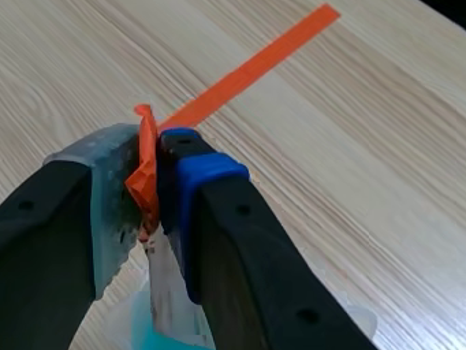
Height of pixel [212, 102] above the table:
0.0 cm.
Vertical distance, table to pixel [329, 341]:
30.5 cm.
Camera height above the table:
37.1 cm.
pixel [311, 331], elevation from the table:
30.4 cm.
